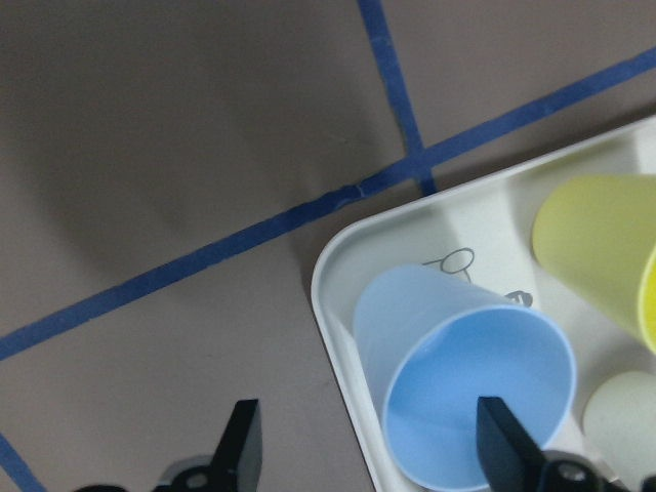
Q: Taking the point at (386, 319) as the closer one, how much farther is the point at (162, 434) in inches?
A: 1.4
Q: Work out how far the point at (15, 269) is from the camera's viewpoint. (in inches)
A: 7.7
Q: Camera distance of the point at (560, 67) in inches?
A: 8.9
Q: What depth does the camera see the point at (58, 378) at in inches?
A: 8.3
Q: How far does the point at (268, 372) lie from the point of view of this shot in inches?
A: 9.2
